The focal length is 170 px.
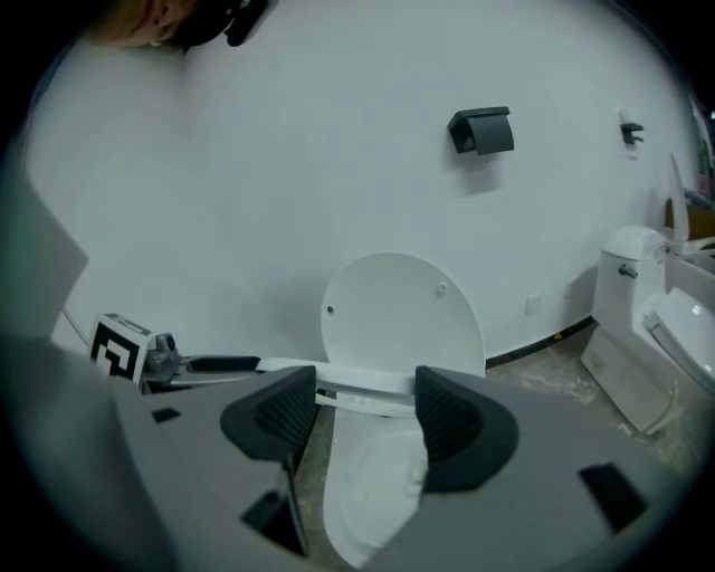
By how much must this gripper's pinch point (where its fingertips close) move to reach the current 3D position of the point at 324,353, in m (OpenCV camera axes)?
(-0.204, 0.327, 0.769)

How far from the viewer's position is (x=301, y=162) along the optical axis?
0.497 m

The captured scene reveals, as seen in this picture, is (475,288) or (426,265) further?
(475,288)

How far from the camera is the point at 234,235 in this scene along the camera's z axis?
0.661m

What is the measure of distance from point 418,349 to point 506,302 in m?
0.539

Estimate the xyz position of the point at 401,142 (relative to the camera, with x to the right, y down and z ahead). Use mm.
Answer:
(120, -443, 430)

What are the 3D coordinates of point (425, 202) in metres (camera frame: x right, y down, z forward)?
(0.200, -0.264, 0.499)

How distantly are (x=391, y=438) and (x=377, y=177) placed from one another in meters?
0.742

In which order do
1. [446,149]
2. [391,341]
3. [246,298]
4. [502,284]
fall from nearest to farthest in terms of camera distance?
[391,341]
[446,149]
[502,284]
[246,298]

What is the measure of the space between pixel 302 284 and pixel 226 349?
420 mm

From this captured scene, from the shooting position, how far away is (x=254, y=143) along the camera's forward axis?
0.476 meters

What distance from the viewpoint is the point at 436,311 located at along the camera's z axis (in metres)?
0.304

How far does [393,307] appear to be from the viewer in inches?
13.32

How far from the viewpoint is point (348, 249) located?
2.005ft

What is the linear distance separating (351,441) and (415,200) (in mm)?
724

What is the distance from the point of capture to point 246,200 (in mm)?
582

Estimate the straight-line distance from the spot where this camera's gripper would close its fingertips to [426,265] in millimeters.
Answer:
232

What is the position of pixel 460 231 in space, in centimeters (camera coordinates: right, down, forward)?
(33.1, -17.8, 51.4)

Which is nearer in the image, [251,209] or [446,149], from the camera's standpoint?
[446,149]

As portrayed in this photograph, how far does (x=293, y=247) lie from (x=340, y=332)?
424 millimetres

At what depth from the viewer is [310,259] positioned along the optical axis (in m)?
0.653

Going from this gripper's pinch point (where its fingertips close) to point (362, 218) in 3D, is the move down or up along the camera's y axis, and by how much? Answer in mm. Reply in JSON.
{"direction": "up", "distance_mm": 278}

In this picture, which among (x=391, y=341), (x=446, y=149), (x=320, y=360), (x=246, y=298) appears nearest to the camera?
(x=391, y=341)

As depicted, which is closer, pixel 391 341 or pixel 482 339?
pixel 482 339

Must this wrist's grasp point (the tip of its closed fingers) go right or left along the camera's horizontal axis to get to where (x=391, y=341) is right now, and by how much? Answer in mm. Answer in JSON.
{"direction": "right", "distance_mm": 70}

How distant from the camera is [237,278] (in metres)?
0.677

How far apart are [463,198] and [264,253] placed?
2.621 ft
